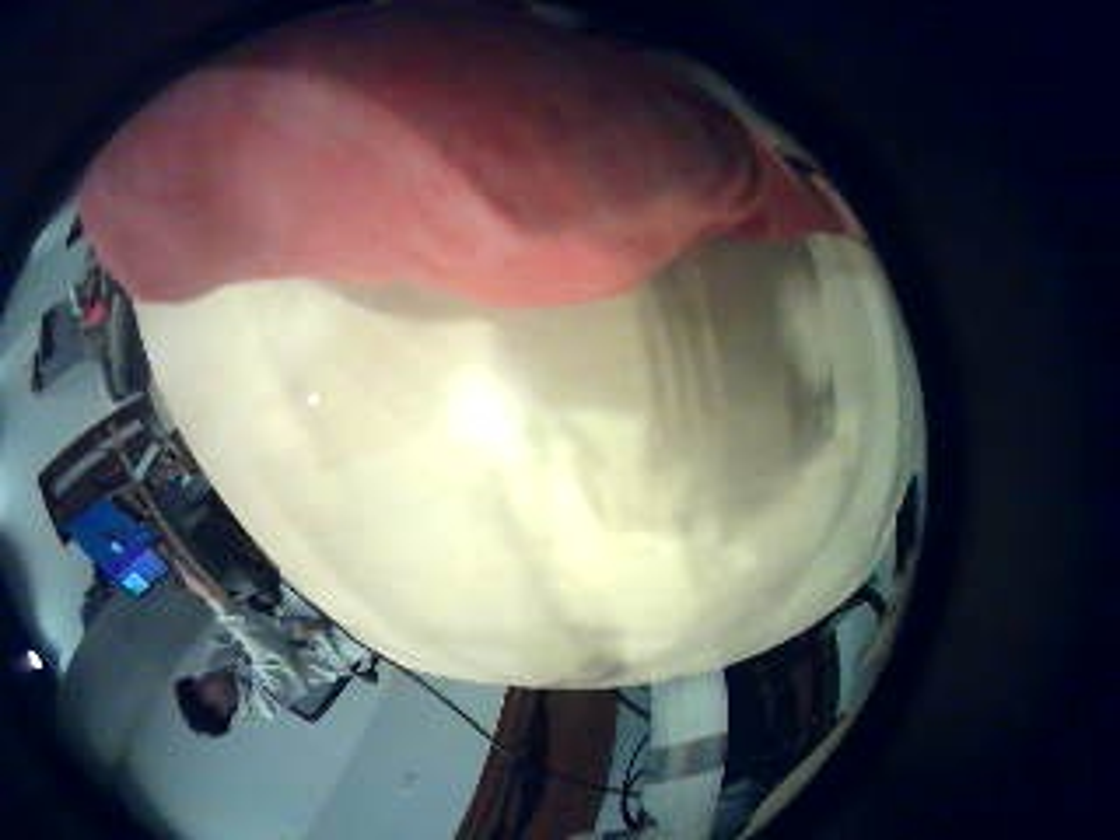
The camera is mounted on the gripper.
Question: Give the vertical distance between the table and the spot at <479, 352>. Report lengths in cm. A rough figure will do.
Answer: 0

